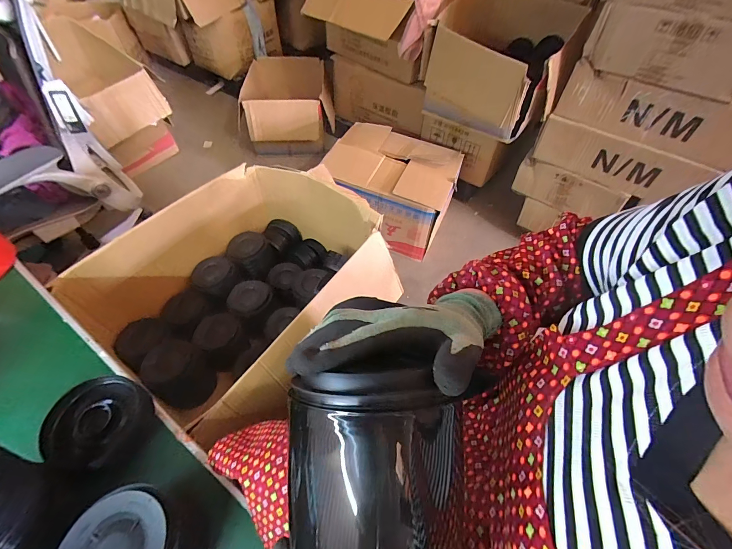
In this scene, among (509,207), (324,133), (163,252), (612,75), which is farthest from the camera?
(324,133)

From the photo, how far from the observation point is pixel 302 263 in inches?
44.07

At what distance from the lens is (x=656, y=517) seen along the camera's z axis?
0.187 meters

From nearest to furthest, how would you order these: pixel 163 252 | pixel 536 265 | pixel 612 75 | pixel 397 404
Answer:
pixel 397 404 < pixel 536 265 < pixel 163 252 < pixel 612 75

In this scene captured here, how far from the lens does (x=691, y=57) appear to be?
1.008 meters

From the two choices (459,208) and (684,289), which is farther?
(459,208)

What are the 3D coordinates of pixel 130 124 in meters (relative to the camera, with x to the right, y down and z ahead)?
(-1.290, -0.823, 1.830)

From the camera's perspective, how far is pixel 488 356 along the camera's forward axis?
0.341 meters

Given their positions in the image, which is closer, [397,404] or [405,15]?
[397,404]

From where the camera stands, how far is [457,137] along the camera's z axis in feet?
5.667

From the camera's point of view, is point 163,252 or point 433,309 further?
point 163,252

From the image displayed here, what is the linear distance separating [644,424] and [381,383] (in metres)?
0.164

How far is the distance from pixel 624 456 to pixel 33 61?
1.408 m

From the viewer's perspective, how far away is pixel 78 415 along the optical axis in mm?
482

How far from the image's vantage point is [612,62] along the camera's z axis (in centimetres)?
113.3

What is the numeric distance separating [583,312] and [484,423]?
0.189 metres

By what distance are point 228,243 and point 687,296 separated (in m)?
1.032

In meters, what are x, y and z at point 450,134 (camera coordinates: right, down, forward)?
(0.440, -0.731, 1.740)

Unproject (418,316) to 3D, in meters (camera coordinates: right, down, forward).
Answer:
(0.043, 0.034, 0.272)

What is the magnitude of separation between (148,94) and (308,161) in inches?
37.51

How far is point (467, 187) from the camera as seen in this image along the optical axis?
1.850 meters

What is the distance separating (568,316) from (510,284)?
0.182 feet

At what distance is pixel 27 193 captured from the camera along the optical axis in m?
1.060
